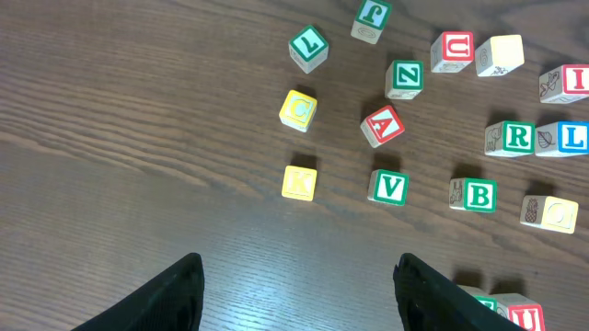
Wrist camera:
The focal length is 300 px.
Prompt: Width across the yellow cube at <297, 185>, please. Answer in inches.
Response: 1.2

